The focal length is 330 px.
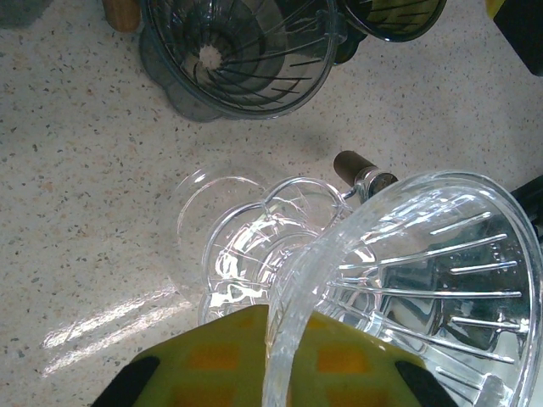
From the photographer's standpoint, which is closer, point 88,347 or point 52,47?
point 52,47

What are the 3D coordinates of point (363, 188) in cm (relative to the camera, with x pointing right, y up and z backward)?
(5.2, 0.8, -18.7)

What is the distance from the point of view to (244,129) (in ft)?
0.836

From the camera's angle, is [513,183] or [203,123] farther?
[513,183]

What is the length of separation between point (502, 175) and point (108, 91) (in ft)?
1.439

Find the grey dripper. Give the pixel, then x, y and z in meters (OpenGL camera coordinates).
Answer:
(237, 59), at (-0.024, 0.101, -0.232)

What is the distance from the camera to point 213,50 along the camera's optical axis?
0.236 metres

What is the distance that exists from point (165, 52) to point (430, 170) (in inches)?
11.65

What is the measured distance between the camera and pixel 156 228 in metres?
0.234

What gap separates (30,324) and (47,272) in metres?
0.034

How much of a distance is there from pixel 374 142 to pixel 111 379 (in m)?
0.289

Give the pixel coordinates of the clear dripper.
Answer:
(407, 280)

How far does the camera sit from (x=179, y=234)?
0.242 metres

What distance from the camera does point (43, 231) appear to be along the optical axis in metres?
0.205

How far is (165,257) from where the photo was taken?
9.40 inches

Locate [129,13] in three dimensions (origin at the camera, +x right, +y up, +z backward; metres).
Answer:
(-0.077, 0.103, -0.177)

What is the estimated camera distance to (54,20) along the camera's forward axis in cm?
19.7

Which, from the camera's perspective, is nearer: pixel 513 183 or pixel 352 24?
pixel 352 24

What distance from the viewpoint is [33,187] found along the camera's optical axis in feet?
0.657
